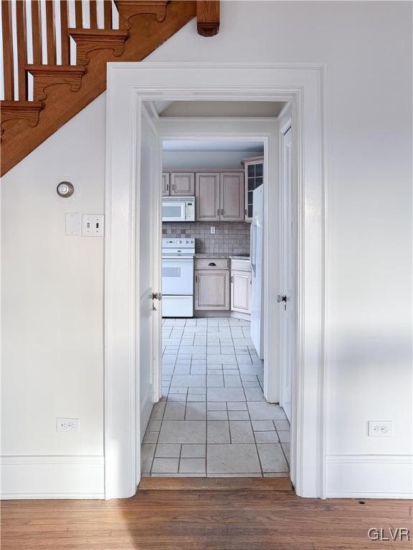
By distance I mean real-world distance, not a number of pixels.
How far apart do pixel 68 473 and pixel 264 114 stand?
104 inches

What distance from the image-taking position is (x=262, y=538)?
1.68 m

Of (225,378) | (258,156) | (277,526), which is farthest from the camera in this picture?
(258,156)

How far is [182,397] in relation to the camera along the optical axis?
3.16 meters

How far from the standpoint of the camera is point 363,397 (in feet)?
6.41

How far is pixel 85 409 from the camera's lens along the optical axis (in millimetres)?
1960

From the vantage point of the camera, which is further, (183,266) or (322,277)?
(183,266)

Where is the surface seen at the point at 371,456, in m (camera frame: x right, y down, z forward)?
(0.83, 0.91, 1.95)

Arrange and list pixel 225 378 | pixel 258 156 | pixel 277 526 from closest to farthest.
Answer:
pixel 277 526, pixel 225 378, pixel 258 156

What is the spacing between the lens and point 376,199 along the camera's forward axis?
1914 millimetres

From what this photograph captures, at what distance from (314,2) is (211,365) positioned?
3.07 metres

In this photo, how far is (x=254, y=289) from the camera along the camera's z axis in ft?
13.6

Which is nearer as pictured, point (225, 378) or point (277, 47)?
point (277, 47)

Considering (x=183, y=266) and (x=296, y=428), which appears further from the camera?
(x=183, y=266)

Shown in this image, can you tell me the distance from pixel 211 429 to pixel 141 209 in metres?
1.53

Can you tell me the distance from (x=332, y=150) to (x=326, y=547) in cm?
177

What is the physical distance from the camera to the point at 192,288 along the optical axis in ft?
20.1

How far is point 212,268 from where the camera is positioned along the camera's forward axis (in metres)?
6.20

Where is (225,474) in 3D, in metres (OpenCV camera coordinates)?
(0.10, 1.09, 2.13)

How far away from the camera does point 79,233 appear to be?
192 centimetres

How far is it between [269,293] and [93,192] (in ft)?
5.24

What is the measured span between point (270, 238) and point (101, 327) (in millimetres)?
1539

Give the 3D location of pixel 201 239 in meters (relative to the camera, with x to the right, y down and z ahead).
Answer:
(-0.08, -0.60, 6.65)
